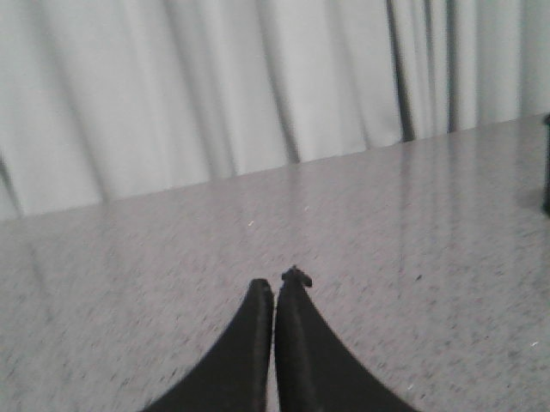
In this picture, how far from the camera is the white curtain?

Its depth is about 59.6 cm.

